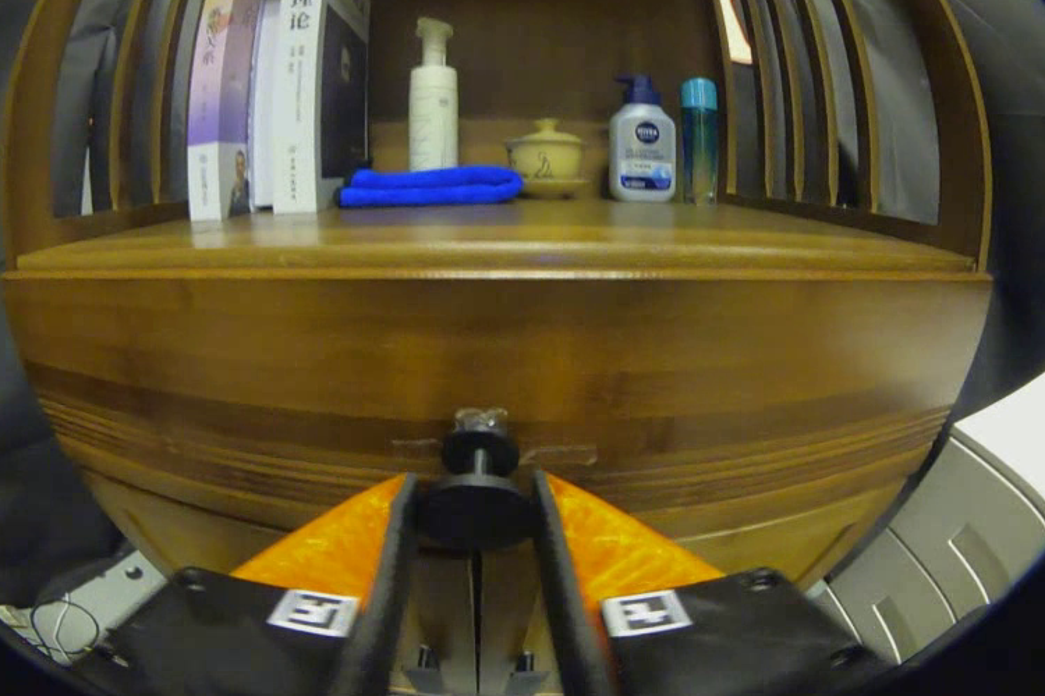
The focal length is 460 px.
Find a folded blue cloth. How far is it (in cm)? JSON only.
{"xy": [428, 188], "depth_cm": 31.6}
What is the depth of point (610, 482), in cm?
15.7
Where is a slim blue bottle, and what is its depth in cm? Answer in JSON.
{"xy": [700, 138], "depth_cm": 37.4}
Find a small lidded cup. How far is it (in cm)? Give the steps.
Position in the image: (546, 156)
Endpoints: (508, 162), (581, 156)
Apparent span = √((581 - 508)² + (162 - 156)²) = 73 px
Actual span ≈ 6.5 cm
Depth = focal length × actual span / apparent span = 460 × 6.5 / 73 = 41.0 cm
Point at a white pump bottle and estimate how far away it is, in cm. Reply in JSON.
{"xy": [434, 99], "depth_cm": 35.2}
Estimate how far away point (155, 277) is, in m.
0.138
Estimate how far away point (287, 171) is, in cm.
28.9
